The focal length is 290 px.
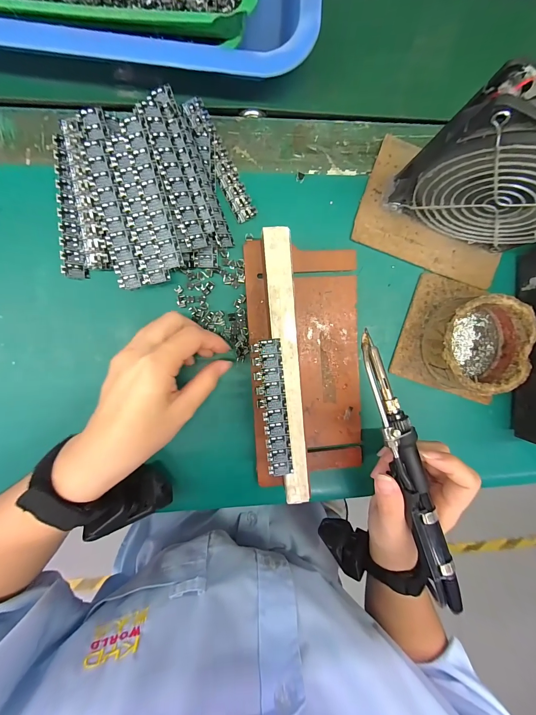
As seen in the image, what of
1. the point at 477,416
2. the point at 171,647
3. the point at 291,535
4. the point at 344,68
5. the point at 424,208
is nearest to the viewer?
the point at 171,647

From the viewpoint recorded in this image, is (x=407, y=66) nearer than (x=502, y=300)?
No

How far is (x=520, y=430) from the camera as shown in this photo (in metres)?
0.29

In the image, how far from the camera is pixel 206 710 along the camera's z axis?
17.1cm

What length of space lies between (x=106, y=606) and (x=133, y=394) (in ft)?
0.60

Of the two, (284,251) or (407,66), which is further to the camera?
(407,66)

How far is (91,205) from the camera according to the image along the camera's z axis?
0.23m

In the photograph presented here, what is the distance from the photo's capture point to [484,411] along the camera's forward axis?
0.996 ft

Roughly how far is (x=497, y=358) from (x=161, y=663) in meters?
0.36

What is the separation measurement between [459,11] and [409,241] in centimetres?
22.1

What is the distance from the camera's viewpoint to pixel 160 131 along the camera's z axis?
222 millimetres

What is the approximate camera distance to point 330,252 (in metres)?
0.27

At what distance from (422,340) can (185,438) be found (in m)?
0.24

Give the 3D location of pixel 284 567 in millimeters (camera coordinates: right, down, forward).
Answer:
(15, 185, 260)

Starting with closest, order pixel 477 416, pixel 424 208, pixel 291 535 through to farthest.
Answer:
1. pixel 424 208
2. pixel 477 416
3. pixel 291 535

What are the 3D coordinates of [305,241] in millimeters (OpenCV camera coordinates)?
(33, -103, 262)

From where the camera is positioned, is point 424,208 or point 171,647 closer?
point 171,647

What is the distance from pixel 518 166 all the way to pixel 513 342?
154 millimetres

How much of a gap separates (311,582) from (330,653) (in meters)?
0.04

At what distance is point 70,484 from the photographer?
19.1 centimetres

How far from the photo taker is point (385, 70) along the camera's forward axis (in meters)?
0.27

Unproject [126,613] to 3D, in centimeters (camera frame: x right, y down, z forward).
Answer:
(-10.5, 19.0, 21.9)

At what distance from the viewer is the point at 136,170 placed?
0.727 feet
